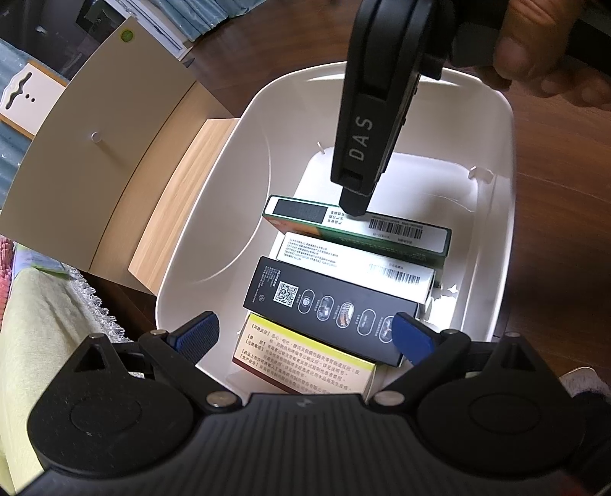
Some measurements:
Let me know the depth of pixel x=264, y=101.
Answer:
about 0.255 metres
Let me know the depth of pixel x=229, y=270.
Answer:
about 0.274 metres
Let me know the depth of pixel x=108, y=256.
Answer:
about 0.405 metres
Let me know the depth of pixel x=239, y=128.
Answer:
about 0.244 metres
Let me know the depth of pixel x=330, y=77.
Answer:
about 0.234 metres
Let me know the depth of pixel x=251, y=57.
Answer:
about 1.024 metres
